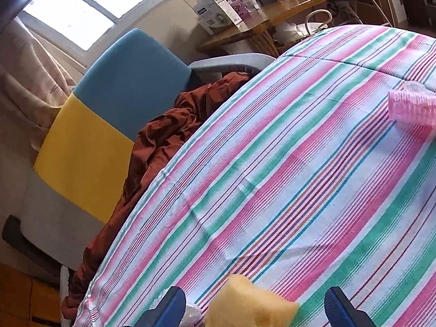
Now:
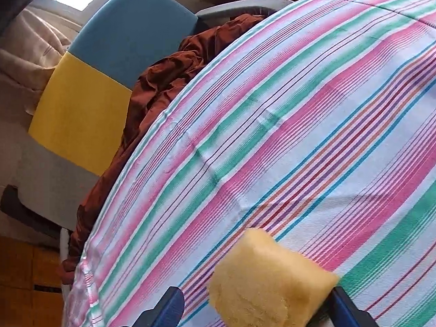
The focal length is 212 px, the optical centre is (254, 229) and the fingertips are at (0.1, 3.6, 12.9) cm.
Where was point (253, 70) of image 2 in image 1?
[236, 139]
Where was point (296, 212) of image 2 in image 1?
[265, 261]
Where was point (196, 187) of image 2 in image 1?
[192, 241]
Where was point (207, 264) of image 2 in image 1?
[202, 301]
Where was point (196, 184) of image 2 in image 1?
[191, 238]
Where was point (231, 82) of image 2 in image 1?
[218, 149]
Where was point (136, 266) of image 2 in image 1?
[141, 304]
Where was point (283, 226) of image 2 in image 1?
[256, 272]
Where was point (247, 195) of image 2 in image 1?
[230, 249]
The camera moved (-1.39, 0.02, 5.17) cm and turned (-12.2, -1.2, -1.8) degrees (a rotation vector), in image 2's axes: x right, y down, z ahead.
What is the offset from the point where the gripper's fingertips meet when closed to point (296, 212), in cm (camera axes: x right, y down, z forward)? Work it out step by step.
Match in image 1: (265, 261)
Lens distortion: small
Without the rotation = (265, 261) rotated by (12.2, 1.2, 1.8) degrees = (269, 216)
Shift in x = 269 - 296 = -27 px
Pixels from centre = 269 - 254 = 15 px
Depth = (focal length × move right - pixels from centre × move ahead) / shift = (212 × (-1.39) - 15 × 5.17) / (-27) = (-294.68 - 77.55) / (-27) = -372.23 / (-27) = 13.8 cm
Right of the camera = (x - centre x) × depth / focal length = (296 - 254) × 13.8 / 212 = 2.7 cm
Down from the camera = (y - centre y) × depth / focal length = (212 - 229) × 13.8 / 212 = -1.1 cm
Offset = (right, down, depth) - fingertips = (2.7, -1.1, 13.8) - (0.1, 3.6, 12.9) = (2.6, -4.7, 0.9) cm
If I closed now, would that point be between the fingertips? no
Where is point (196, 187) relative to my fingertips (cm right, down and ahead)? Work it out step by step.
Match in image 1: (192, 241)
Lens distortion: small
Without the rotation = (192, 241) rotated by (12.2, 1.2, 1.8) degrees = (196, 194)
Shift in y = 194 - 187 = 7 px, too small to triangulate
Depth by eye ≈ 19.6 cm
Right of the camera ≈ -5.6 cm
Down from the camera ≈ -4.1 cm
Offset = (right, down, depth) - fingertips = (-5.6, -4.1, 19.6) - (0.1, 3.6, 12.9) = (-5.7, -7.7, 6.7) cm
If I closed now, would that point be between the fingertips? no
